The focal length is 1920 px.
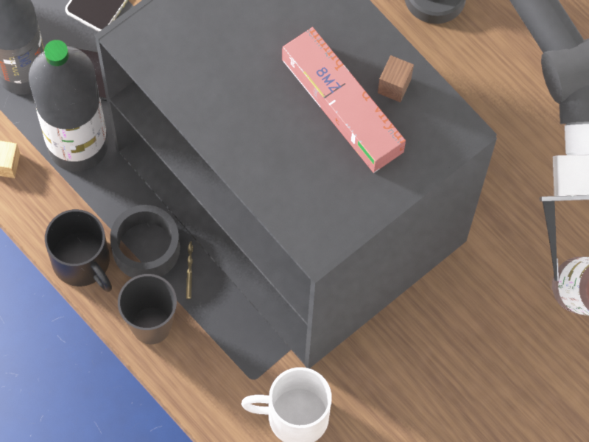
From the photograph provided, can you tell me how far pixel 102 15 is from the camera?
2830 mm

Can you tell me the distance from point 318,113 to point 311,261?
0.19m

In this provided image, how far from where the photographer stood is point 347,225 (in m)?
2.33

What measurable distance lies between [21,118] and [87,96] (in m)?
0.26

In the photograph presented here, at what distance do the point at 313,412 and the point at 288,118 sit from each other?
0.47 metres

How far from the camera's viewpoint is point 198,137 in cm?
236.5

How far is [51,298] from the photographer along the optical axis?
11.971 ft

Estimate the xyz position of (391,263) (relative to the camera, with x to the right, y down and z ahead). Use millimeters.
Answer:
(126, 55, 2501)

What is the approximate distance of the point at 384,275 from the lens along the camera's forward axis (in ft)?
8.31

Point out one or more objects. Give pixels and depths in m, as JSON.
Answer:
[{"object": "mug", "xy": [295, 405], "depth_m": 2.633}]

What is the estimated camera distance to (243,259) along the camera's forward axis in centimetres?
270.1

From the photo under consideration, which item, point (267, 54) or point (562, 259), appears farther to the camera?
point (562, 259)

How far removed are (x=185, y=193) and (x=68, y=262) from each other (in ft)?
0.63

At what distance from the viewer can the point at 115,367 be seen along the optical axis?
11.824 ft

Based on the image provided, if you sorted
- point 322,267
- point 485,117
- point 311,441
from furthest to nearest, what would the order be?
point 485,117
point 311,441
point 322,267

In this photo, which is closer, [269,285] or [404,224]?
[404,224]

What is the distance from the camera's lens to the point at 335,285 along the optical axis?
2381mm

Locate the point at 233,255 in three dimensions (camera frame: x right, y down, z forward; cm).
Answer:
(-8.6, 4.8, 270.3)
